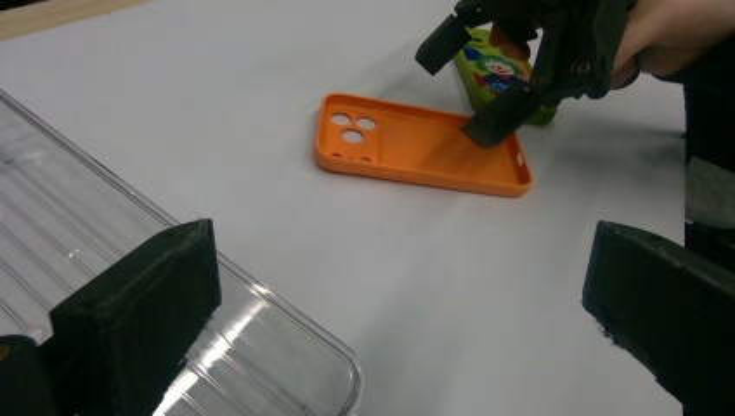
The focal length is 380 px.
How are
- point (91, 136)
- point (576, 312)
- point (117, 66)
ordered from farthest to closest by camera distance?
point (117, 66) → point (91, 136) → point (576, 312)

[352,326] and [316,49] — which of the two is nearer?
[352,326]

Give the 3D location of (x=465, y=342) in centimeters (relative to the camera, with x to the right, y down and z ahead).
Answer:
(5.0, 6.8, 19.1)

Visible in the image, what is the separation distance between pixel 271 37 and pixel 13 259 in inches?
10.56

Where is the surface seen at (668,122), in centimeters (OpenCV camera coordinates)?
(29.9, -8.6, 37.1)

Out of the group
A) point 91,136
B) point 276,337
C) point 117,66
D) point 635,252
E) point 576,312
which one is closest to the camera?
point 635,252

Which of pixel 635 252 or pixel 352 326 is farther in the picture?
pixel 352 326

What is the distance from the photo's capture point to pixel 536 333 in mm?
200

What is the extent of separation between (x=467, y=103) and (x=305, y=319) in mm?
241

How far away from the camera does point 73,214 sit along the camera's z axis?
0.20 meters

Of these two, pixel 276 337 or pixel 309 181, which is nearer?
pixel 276 337

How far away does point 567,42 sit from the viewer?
0.633 feet

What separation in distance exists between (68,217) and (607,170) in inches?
14.64

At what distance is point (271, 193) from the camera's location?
23.3cm

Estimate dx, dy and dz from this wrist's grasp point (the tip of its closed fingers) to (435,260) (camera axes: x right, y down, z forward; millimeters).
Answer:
(30, 23, 106)

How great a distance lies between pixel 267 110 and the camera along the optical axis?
28.4 centimetres

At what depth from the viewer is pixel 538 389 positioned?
0.18 metres

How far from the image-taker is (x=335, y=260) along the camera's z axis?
20.9 cm

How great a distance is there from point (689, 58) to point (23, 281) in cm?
39.3

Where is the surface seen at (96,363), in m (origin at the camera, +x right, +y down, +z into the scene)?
(-0.039, 0.022, 0.053)

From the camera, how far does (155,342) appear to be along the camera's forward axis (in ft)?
0.21

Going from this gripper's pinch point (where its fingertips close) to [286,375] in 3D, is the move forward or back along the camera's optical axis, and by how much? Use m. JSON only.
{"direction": "forward", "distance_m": 0.053}

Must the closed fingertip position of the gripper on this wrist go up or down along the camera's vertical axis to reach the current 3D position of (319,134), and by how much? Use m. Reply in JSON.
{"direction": "up", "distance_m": 0.058}

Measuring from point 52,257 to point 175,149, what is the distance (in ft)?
0.30

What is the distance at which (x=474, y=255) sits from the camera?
227 millimetres

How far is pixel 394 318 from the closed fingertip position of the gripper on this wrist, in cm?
9.3

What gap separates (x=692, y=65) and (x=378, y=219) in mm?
226
